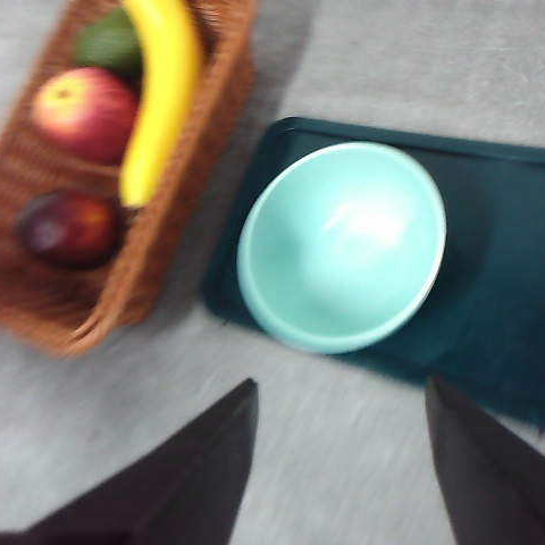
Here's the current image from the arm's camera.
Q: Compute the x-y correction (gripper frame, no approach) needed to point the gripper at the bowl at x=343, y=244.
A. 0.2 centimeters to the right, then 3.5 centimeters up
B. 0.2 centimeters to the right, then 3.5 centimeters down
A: B
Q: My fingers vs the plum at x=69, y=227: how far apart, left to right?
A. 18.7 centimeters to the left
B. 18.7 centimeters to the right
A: A
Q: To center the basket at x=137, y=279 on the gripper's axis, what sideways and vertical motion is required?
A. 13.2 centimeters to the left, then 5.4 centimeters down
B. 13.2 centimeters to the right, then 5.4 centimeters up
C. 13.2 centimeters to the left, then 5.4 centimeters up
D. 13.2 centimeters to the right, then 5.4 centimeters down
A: A
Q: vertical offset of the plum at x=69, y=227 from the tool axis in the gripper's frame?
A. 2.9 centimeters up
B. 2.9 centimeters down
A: B
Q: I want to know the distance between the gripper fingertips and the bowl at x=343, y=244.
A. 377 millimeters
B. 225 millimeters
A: B
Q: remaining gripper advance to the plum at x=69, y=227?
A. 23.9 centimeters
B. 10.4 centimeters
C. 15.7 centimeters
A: A
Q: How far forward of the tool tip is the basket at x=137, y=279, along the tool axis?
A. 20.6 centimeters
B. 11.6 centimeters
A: A
